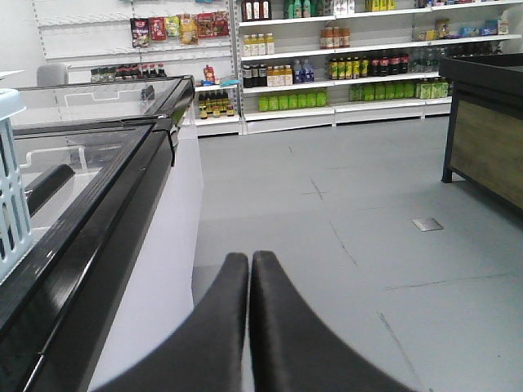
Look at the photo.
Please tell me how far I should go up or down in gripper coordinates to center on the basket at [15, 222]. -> down 0.105 metres
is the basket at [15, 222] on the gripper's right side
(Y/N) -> N
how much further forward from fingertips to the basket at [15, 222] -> approx. 0.237 metres
